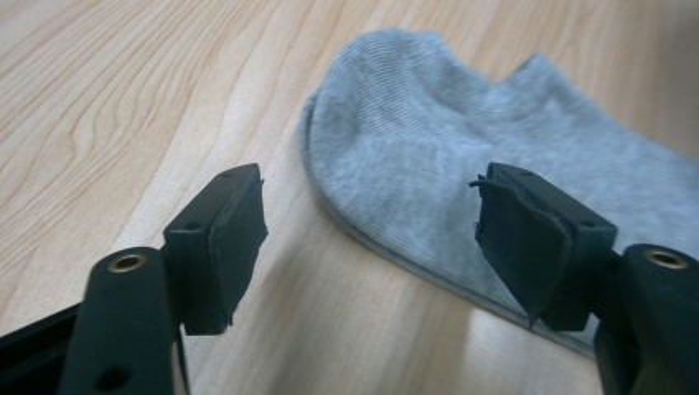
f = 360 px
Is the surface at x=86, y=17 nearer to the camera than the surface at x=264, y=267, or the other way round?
The surface at x=264, y=267.
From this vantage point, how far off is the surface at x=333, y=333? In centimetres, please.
~10.3 centimetres.
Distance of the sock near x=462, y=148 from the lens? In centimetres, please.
~11.2 centimetres.
